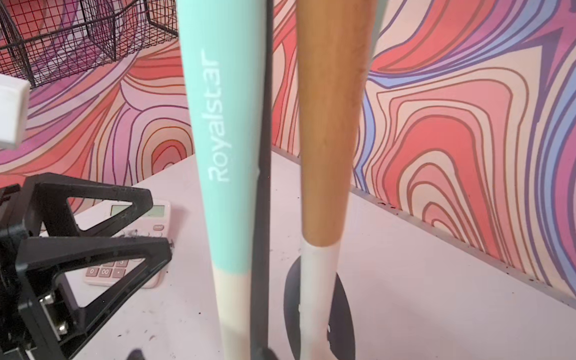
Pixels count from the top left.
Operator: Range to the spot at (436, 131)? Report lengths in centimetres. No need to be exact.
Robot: 57 centimetres from the camera.
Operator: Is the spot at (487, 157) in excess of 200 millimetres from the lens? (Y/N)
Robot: Y
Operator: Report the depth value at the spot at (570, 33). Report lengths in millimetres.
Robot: Approximately 447 millimetres.
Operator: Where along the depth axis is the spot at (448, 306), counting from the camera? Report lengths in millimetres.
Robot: It's about 491 millimetres away.
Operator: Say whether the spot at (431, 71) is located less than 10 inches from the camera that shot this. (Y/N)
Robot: N
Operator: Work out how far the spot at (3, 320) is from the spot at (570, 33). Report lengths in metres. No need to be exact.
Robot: approx 0.57 metres
